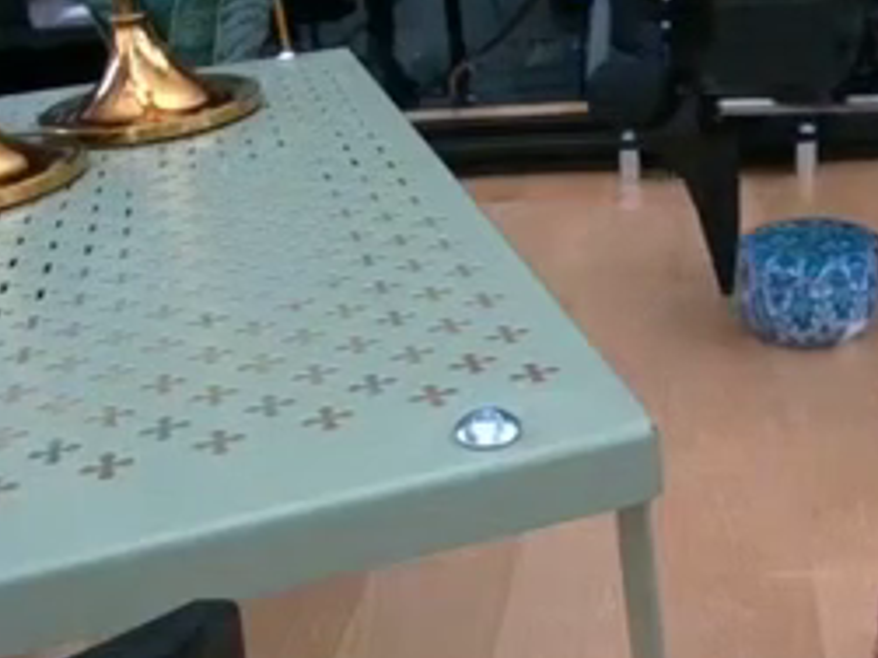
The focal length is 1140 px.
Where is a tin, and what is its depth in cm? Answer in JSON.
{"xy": [816, 278], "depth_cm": 48.4}
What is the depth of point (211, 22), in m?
0.518
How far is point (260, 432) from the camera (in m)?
0.170
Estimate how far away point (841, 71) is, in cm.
40.6
